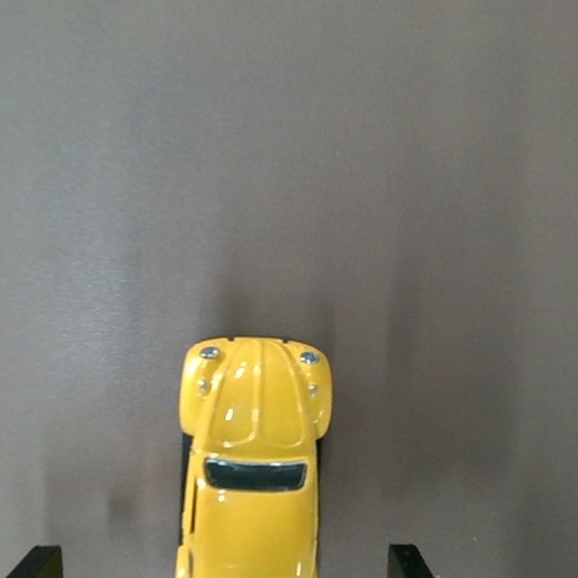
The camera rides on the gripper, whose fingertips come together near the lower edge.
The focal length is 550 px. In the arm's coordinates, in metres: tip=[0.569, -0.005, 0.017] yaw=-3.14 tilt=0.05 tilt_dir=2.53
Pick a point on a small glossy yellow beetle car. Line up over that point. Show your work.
Small glossy yellow beetle car: at (250, 504)
Where the gripper would land: (226, 555)
Error right in the picture: about 0.007 m
Error up in the picture: about 0.018 m
Picture right, in the arm's axes = (cos(yaw), sin(yaw)) = (cos(-3.14), sin(-3.14)) = (-1.000, -0.002)
Picture up, in the arm's axes = (-sin(yaw), cos(yaw)) = (0.002, -1.000)
Move = error right * picture right + error up * picture up = 0.007 * (-1.000, -0.002) + 0.018 * (0.002, -1.000) = (-0.007, -0.018) m
New position = tip + move = (0.569, -0.005) + (-0.007, -0.018) = (0.562, -0.023) m
Length of the move = sqrt((-0.007)^2 + (-0.018)^2) = 0.019 m
Lined up to begin with (within 0.02 m)? 0.019 < 0.02, so yes
